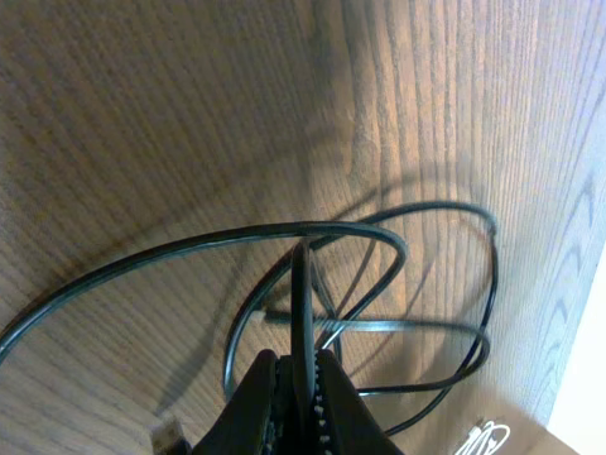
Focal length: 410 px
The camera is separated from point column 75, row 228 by 11.6cm.
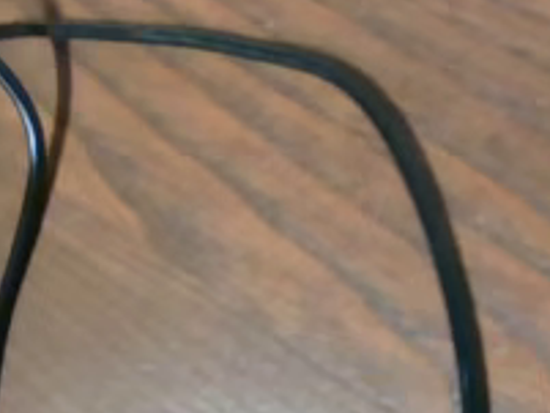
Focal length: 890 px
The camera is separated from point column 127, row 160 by 22.2cm.
